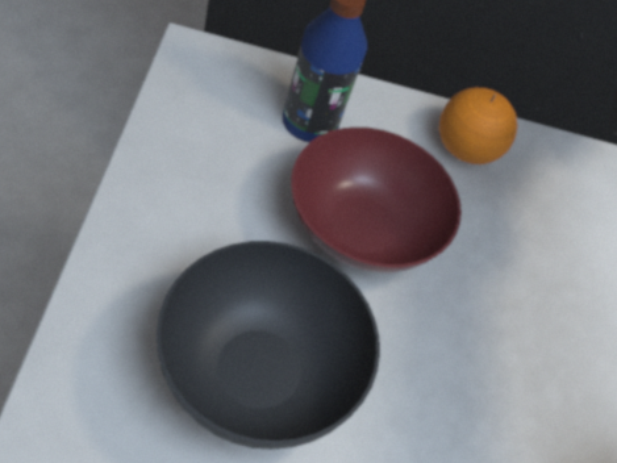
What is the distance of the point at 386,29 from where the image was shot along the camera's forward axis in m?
1.287

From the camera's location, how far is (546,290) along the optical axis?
0.786m

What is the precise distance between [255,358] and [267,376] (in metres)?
0.019

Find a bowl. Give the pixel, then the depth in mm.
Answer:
[375, 199], 802 mm

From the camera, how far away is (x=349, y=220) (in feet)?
2.559

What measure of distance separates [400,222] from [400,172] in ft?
0.169

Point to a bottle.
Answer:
(326, 67)

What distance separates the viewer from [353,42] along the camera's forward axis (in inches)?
28.99

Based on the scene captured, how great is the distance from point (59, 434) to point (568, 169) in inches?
23.33

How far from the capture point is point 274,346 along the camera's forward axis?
0.686m

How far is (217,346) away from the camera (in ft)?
2.213

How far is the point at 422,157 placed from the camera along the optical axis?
787mm

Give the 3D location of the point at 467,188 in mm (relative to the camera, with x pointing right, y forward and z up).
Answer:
(168, 843, 45)

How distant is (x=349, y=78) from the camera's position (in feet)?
2.512

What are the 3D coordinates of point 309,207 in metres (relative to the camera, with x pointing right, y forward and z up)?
(0.001, 0.764, 0.023)
